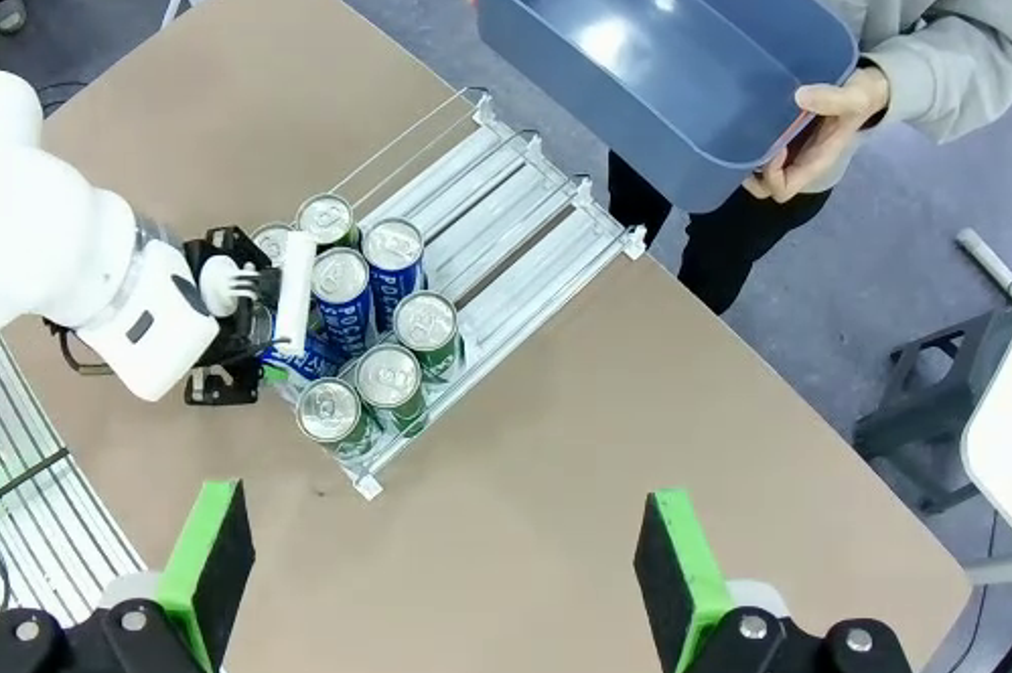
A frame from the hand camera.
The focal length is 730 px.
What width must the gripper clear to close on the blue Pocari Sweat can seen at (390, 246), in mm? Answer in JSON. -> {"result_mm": 45}
